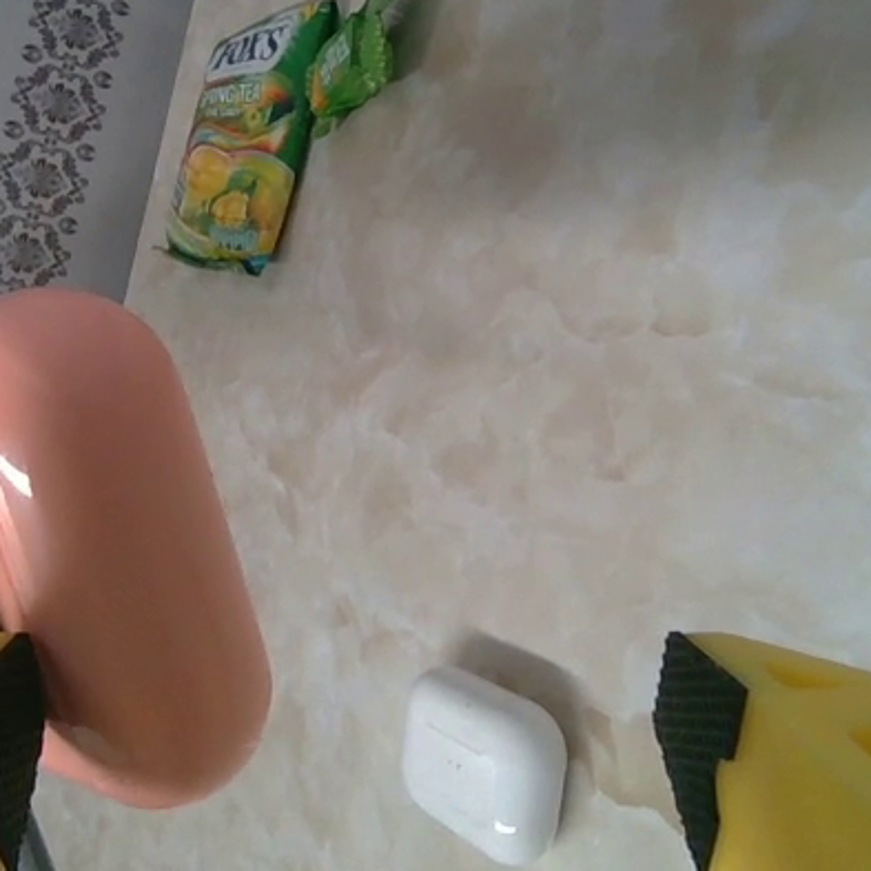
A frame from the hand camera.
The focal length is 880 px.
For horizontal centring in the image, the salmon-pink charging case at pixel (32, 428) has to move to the right.
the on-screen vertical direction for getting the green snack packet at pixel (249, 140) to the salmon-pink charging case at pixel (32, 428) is down
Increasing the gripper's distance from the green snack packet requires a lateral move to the right.
